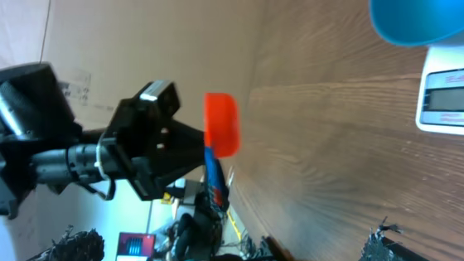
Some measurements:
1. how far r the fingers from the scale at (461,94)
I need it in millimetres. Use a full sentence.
The scale at (461,94) sits 285 mm from the gripper's fingertips.
